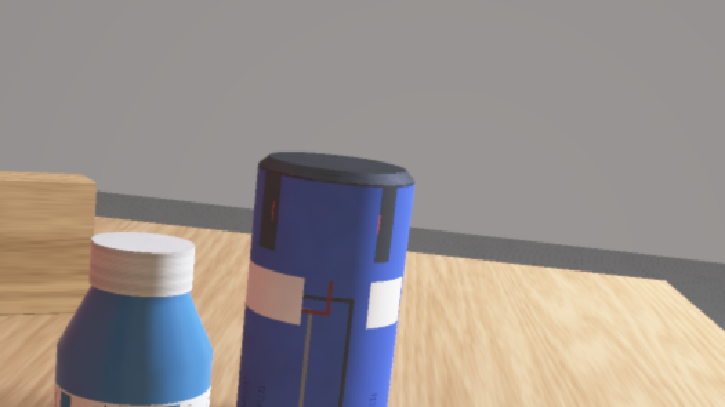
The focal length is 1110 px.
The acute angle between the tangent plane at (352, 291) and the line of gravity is 0°.
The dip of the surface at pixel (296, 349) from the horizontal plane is 90°.
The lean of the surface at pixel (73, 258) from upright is 0°.
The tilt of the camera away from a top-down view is 82°.
